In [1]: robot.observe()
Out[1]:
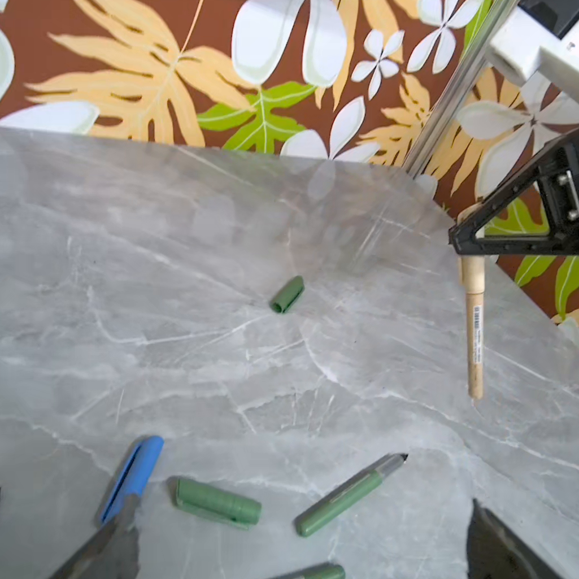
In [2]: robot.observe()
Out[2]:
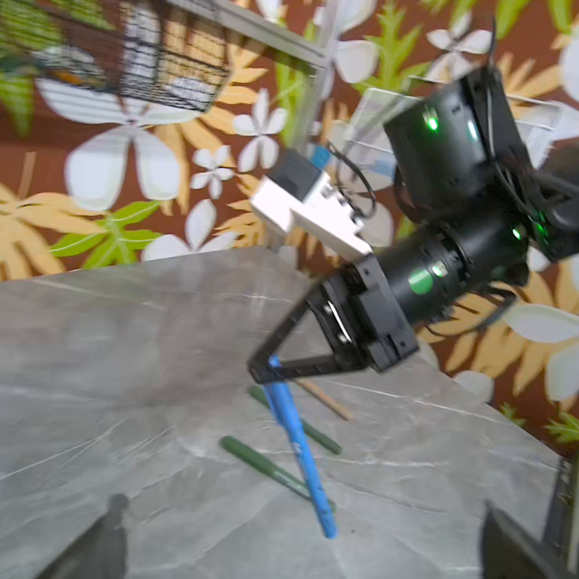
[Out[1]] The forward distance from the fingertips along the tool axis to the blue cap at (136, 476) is 4.4 inches.
